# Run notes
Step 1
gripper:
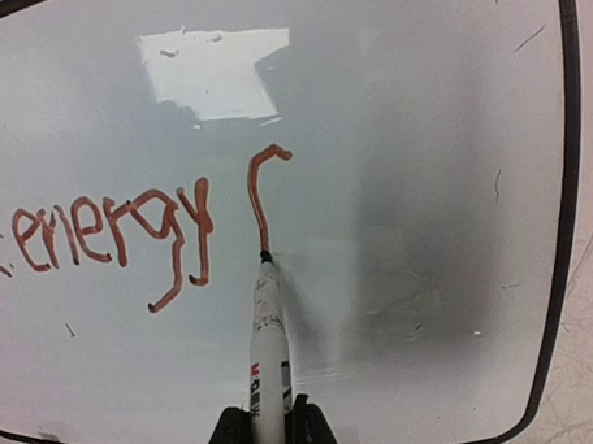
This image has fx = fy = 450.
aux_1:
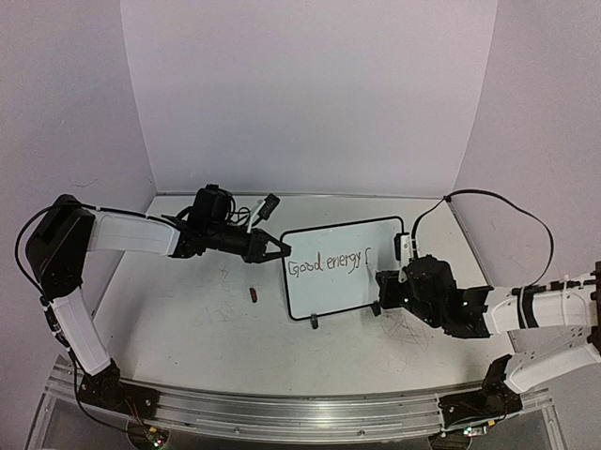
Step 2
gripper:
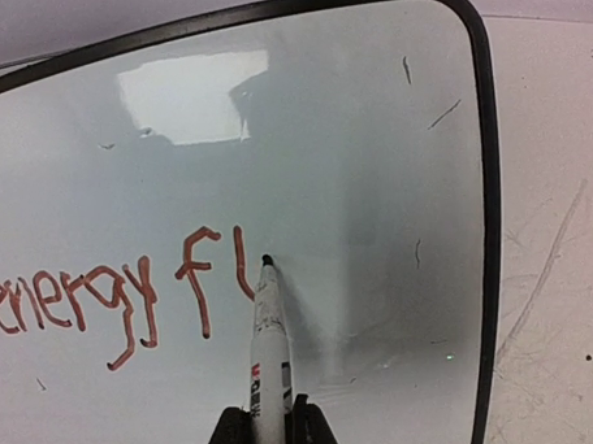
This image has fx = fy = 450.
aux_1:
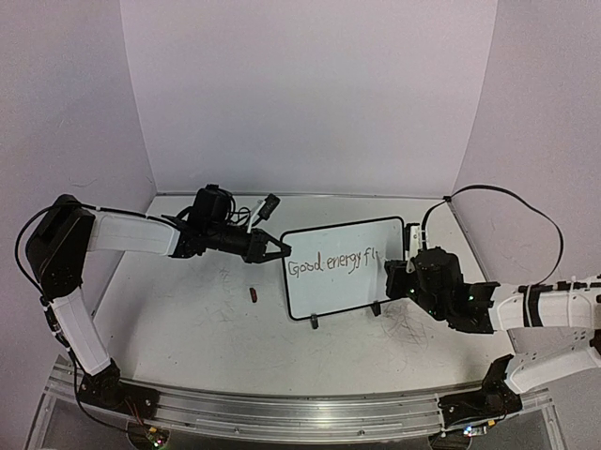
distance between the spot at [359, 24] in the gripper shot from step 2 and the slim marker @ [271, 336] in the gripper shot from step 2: 9 centimeters
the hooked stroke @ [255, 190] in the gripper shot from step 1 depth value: 13 centimeters
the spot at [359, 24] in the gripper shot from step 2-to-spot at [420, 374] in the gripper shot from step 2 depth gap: 4 centimeters
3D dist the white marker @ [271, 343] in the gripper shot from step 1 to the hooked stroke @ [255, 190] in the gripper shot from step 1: 5 centimeters
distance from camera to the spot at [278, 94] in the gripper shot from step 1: 12 centimeters
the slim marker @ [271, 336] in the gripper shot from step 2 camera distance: 12 centimeters
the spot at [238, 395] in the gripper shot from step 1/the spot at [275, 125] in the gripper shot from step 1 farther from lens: The spot at [238, 395] in the gripper shot from step 1
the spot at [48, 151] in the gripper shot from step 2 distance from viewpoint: 13 centimeters
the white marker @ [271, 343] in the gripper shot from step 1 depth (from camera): 11 centimeters
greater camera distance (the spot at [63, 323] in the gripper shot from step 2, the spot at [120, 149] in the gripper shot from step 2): The spot at [63, 323] in the gripper shot from step 2
